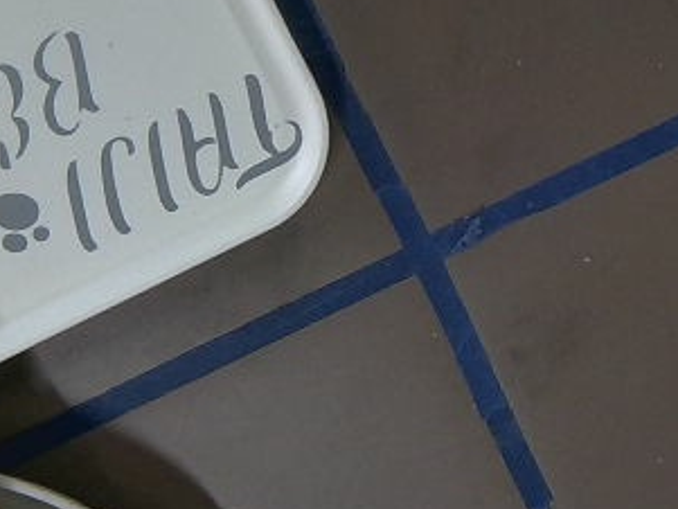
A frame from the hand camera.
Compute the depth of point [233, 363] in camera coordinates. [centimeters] 37.2 cm, roughly.
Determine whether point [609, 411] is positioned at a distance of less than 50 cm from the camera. yes
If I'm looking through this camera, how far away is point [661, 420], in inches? 14.6 in, roughly.
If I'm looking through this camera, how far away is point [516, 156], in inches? It's roughly 13.8 in from the lens.
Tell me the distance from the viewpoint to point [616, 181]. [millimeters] Its depth is about 352 mm.
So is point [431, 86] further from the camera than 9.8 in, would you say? yes
